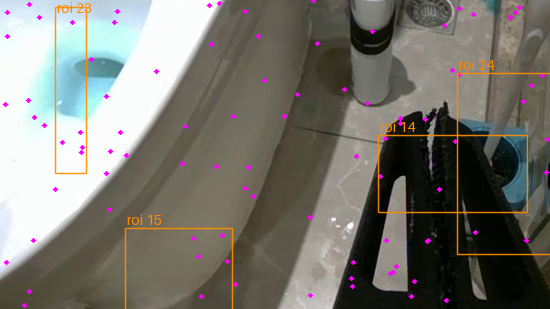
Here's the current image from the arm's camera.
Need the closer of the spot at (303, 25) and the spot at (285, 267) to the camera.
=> spot at (285, 267)
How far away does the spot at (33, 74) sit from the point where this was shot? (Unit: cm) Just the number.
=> 63.5
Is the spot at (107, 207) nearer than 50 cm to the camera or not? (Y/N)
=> Y
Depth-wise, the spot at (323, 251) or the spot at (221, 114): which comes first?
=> spot at (221, 114)
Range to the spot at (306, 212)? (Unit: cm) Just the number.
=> 78.1
